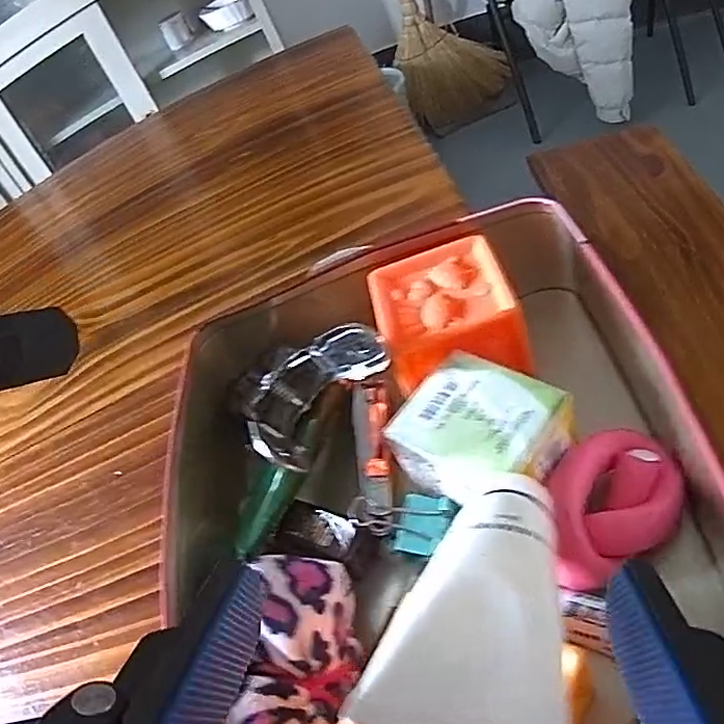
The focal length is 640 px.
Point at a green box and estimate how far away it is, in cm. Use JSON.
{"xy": [482, 418], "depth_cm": 21.8}
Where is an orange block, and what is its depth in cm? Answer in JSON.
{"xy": [451, 309], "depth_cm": 24.6}
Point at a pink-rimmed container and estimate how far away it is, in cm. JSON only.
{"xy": [685, 412], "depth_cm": 18.5}
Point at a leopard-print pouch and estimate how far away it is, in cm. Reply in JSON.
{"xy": [290, 682], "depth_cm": 18.8}
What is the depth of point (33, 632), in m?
0.275
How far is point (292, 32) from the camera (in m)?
1.765
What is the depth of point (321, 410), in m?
0.261
